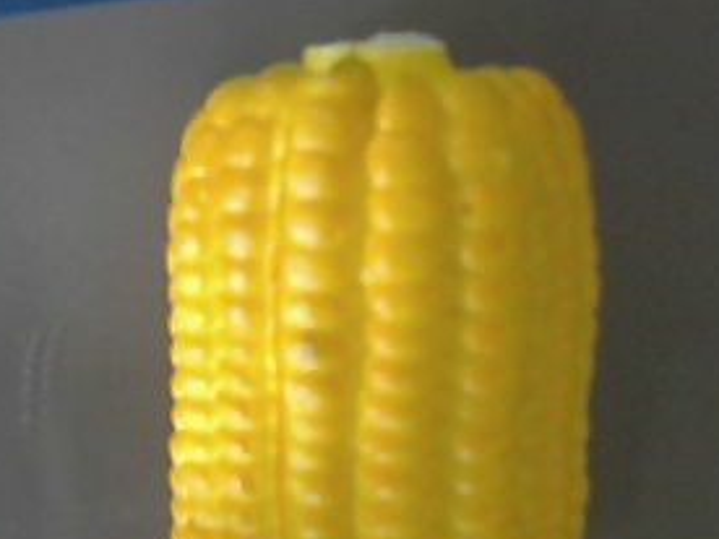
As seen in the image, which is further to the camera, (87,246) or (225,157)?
(87,246)

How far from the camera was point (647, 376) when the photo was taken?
182 millimetres

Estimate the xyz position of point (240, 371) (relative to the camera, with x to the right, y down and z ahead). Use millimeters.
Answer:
(-13, 11, 131)

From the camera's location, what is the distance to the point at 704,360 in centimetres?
18.3

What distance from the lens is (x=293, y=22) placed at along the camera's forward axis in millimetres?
166

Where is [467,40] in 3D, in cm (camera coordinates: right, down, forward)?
(1.5, -3.2, 17.0)

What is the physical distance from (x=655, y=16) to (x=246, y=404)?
0.084m

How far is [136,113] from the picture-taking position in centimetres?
16.3

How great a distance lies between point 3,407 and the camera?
16.6 centimetres

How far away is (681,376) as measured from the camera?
183mm

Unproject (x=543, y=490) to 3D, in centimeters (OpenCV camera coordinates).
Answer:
(2.0, 2.4, 13.6)

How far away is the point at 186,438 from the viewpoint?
0.455 ft

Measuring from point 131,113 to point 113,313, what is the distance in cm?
2.8

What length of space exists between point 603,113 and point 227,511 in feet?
0.262

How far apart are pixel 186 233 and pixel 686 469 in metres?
0.089

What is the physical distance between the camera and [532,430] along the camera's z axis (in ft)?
0.438

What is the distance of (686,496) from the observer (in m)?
0.185

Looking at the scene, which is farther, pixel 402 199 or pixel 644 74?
pixel 644 74

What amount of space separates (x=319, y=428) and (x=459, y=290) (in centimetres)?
2.1

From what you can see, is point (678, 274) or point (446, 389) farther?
point (678, 274)

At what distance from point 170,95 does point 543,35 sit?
5.2 centimetres
